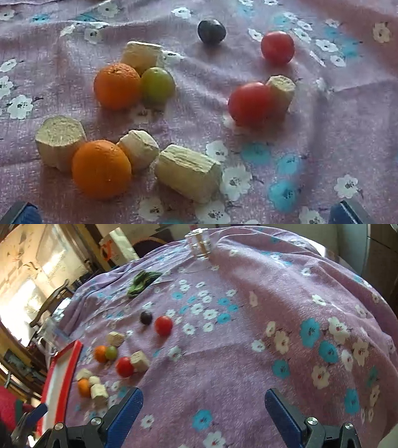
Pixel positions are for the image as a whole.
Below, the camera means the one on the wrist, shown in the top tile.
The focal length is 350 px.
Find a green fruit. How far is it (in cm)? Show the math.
Pixel: (158, 84)
Endpoints: (158, 67), (158, 106)
Size in the image = 106 − 67 = 39 px
True size ≈ 3.0 cm
Distance from the camera = focal length × true size / size in the image = 350 × 3.0 / 39 = 26.9 cm
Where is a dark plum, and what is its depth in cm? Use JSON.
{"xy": [211, 30], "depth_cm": 33.2}
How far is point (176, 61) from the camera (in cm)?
31.5
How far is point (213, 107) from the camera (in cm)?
27.3
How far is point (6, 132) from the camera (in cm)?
24.3
